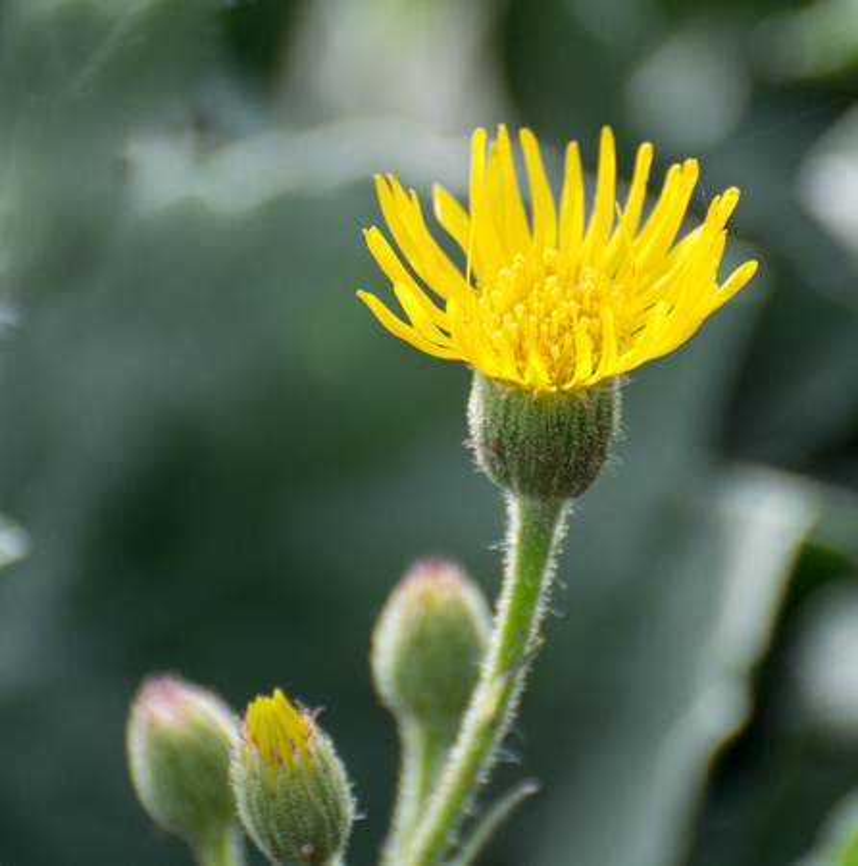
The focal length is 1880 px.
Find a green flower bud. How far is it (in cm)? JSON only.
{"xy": [183, 761], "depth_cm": 10.7}
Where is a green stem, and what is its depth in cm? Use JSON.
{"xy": [412, 784], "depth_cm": 11.1}
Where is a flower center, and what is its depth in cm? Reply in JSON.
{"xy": [551, 316], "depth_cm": 9.9}
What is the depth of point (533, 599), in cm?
9.6
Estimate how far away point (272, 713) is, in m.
0.095
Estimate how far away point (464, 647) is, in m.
0.111
